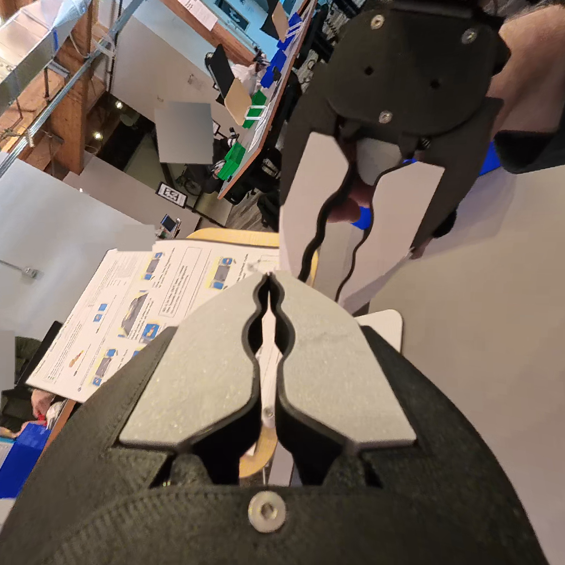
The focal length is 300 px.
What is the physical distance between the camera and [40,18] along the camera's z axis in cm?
294.4

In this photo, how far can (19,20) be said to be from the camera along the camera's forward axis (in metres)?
2.829

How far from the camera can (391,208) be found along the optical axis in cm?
15.5

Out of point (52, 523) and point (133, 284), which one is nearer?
point (52, 523)

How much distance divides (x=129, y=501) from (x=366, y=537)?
0.038 metres

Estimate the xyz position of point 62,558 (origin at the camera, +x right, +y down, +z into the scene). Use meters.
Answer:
(-0.032, 0.040, 0.040)

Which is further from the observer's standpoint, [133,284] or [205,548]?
[133,284]

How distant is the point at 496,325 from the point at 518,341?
1.19 inches

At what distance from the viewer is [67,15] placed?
314.7 centimetres

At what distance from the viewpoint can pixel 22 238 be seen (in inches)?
147.75

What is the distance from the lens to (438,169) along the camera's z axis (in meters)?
0.148

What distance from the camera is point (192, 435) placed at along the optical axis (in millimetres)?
61

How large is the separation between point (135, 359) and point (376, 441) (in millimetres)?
63

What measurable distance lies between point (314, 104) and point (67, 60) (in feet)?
20.763

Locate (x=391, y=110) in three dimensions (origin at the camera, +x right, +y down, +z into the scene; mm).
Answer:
(50, -80, 149)

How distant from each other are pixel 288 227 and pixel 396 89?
80 mm

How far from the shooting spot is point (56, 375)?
0.462 metres

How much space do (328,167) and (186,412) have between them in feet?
0.453

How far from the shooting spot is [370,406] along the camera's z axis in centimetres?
6.9

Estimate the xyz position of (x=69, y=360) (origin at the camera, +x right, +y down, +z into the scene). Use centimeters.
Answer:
(-34.5, 12.7, 47.0)
